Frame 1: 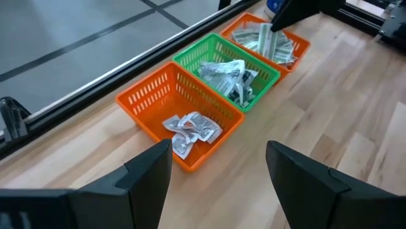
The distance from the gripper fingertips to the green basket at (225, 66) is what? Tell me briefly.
Distance is 28.2 cm.

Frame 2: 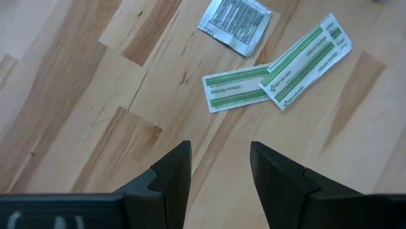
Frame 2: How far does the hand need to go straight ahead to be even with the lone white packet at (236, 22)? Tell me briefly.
That'd be 11.5 cm.

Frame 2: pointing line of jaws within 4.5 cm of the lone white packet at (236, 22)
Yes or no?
no

